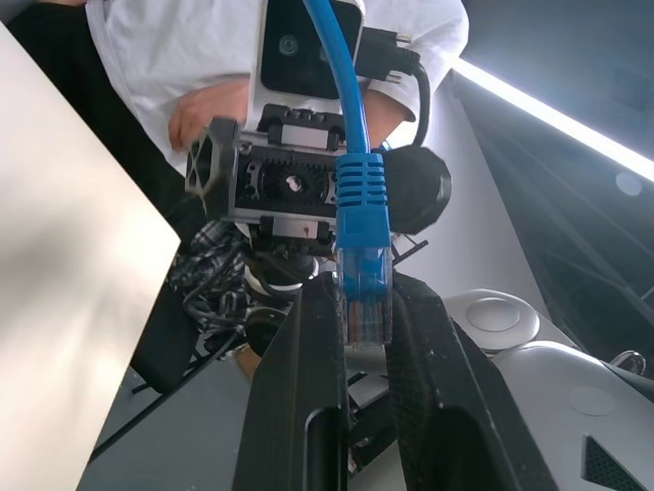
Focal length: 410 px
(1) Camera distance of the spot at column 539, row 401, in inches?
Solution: Around 8.0in
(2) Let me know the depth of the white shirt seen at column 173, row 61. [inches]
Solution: Around 24.7in
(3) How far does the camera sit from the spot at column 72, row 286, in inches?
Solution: Around 13.8in
